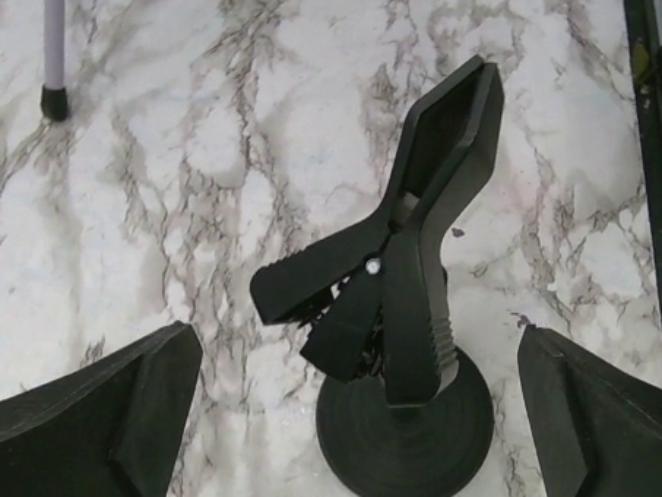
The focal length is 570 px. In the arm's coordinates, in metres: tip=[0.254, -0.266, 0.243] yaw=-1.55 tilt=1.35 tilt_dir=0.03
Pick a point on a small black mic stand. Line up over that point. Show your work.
Small black mic stand: pixel (401, 336)
Where the gripper would land: (357, 342)
Error right in the image ≈ 0.011 m
Error up in the image ≈ -0.005 m
Image right, in the arm's axes = (cos(yaw), sin(yaw)) = (cos(-1.55), sin(-1.55)) = (0.021, -1.000)
Image up, in the arm's axes = (-sin(yaw), cos(yaw)) = (1.000, 0.021)
Move = error right · image right + error up · image up = 0.011 · (0.021, -1.000) + (-0.005) · (1.000, 0.021) = (-0.005, -0.011) m
Goal = tip + move = (0.254, -0.266) + (-0.005, -0.011) = (0.249, -0.277) m
Length of the move = √((-0.005)² + (-0.011)²) = 0.012 m
Already lined up (within 0.02 m)? 0.012 < 0.02, so yes
